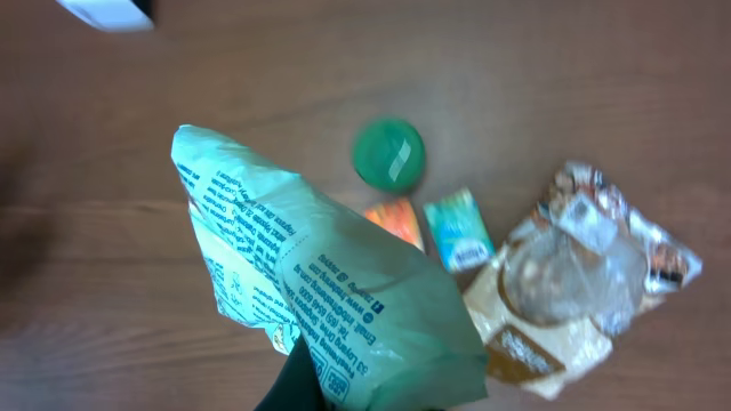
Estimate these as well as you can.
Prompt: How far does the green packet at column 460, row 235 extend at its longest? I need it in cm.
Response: about 7.5 cm

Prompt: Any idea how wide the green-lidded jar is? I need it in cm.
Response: about 6.4 cm

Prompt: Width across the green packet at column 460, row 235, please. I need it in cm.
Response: about 5.0 cm

